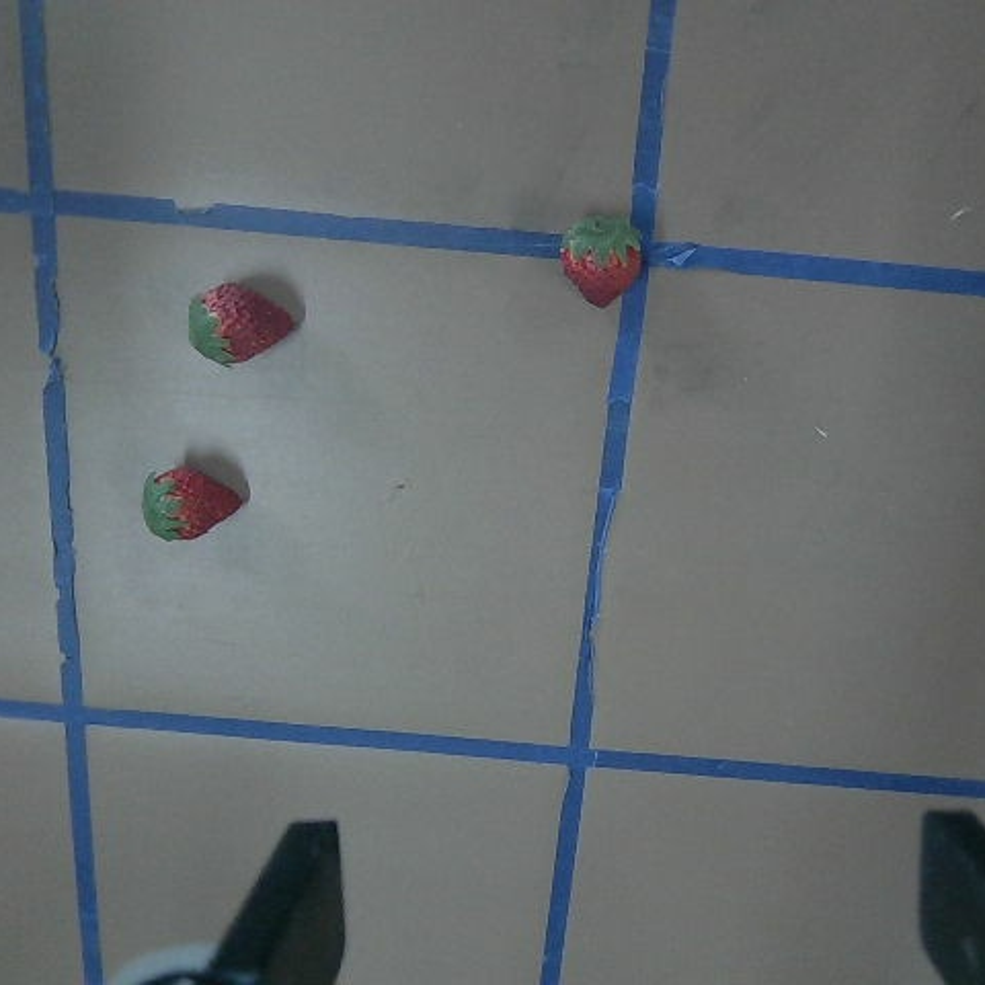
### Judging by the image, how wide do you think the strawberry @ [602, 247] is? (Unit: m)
About 0.031 meters.

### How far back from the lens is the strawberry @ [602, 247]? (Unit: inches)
About 14.2 inches.

